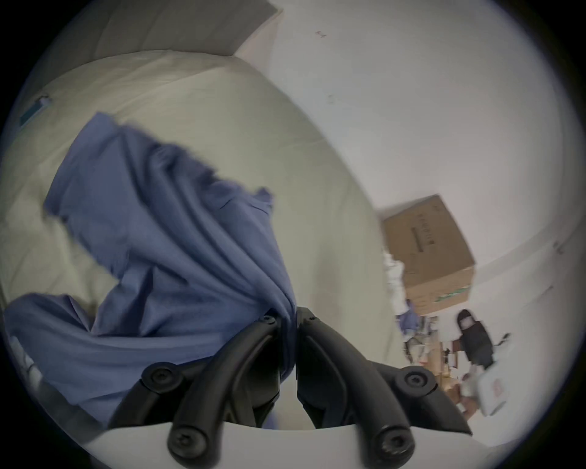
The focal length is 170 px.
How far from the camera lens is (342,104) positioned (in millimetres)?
744

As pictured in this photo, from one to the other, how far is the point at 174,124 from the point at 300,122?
1.904 feet

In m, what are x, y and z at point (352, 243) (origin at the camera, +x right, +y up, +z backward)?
(0.198, -0.026, -0.553)

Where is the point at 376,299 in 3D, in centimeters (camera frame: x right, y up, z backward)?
(31.3, -24.3, -57.4)

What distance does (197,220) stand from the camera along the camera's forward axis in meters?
0.161

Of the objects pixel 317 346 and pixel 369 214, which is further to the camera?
pixel 369 214

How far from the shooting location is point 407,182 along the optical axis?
962 millimetres

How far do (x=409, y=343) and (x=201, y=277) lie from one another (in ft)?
3.754

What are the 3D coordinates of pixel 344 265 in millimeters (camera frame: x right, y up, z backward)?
(138, -82, -448)

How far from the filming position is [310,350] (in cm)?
7.2

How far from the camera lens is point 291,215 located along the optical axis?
34.3 centimetres

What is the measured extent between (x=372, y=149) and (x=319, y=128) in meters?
0.339

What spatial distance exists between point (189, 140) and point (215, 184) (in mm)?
105

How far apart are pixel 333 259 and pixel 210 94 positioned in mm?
490

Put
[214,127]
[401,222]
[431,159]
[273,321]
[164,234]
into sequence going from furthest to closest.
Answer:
[401,222] > [431,159] > [214,127] > [164,234] > [273,321]

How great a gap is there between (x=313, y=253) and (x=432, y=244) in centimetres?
90.8

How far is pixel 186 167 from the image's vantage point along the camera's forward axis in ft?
0.596

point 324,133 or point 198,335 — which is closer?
point 198,335

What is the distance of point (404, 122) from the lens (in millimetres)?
707

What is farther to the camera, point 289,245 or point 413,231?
point 413,231

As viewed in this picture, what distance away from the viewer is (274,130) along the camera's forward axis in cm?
43.0

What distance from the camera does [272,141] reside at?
1.286ft

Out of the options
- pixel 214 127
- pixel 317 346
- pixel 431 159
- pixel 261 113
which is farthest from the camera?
pixel 431 159
